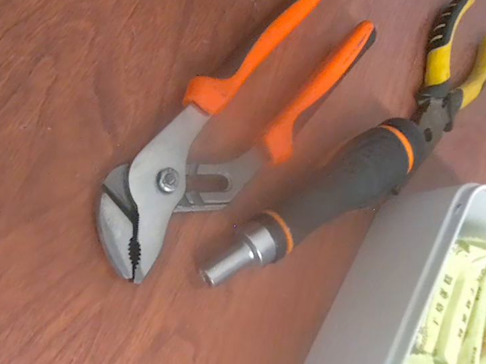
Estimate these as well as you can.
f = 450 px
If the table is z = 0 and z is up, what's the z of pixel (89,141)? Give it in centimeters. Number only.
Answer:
0.0
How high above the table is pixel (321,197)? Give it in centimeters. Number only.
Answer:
2.6
